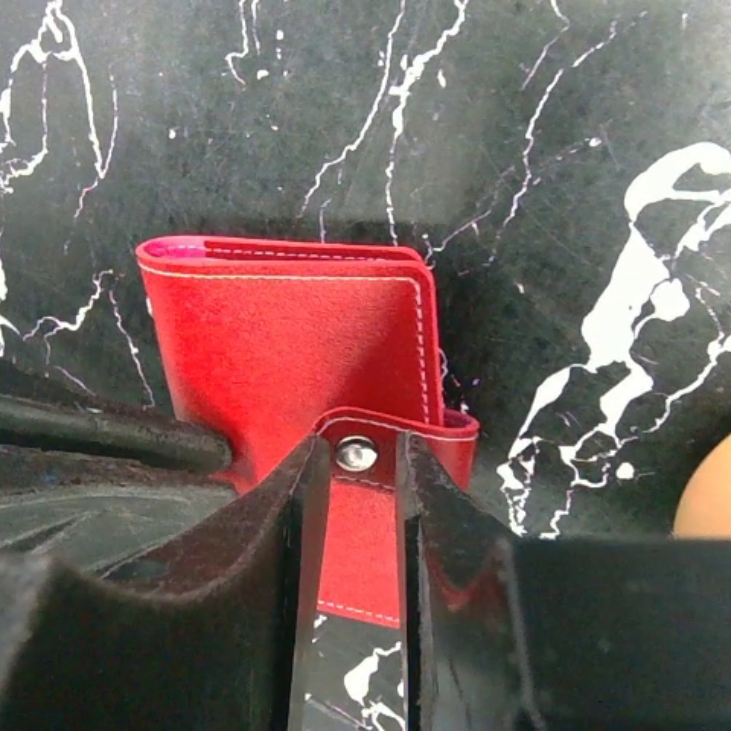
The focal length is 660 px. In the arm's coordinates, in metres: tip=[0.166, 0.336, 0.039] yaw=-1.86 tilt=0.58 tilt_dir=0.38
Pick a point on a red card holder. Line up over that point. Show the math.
Red card holder: pixel (294, 323)
Spot straight below the gripper: (370, 435)
Gap right in the image ≈ -0.018 m
Gap up in the image ≈ 0.026 m
Image right, in the arm's axes = (cos(yaw), sin(yaw)) = (cos(-1.86), sin(-1.86)) = (-0.285, -0.958)
Image up, in the arm's axes = (-sin(yaw), cos(yaw)) = (0.958, -0.285)
Move = gap right × image right + gap up × image up = -0.018 × (-0.285, -0.958) + 0.026 × (0.958, -0.285) = (0.030, 0.010) m
New position = tip + move = (0.166, 0.336) + (0.030, 0.010) = (0.196, 0.346) m
Length of the move = √(0.030² + 0.010²) = 0.032 m
Lined up already (within 0.02 m)? 0.032 ≥ 0.02, so no
